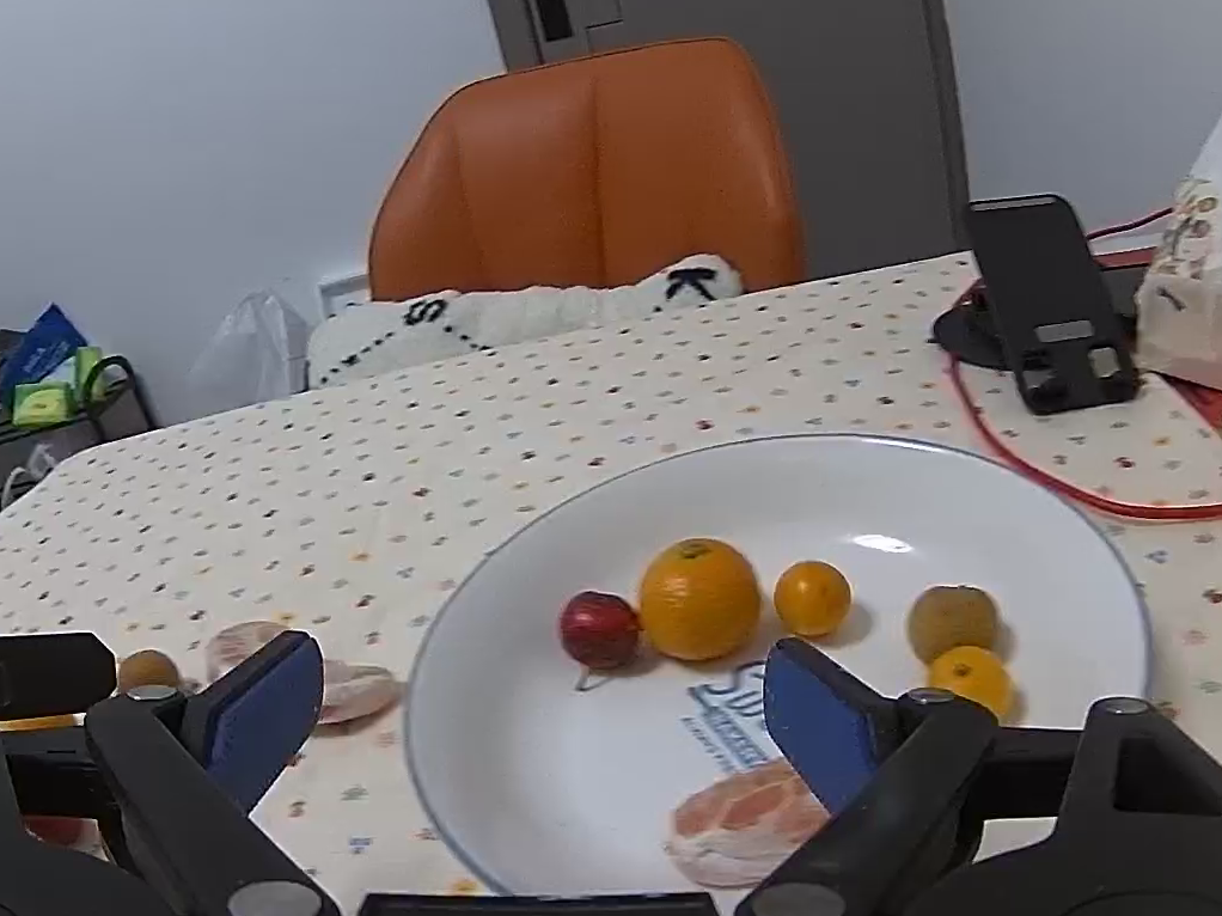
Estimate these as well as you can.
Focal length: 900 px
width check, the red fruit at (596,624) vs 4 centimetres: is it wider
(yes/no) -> No.
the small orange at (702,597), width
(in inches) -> 1.5 inches.
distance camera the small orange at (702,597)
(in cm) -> 26.4 centimetres.
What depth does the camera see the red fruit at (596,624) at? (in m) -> 0.275 metres.
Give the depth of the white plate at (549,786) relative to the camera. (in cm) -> 24.3 centimetres.
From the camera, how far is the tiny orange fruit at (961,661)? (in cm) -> 21.4 centimetres.
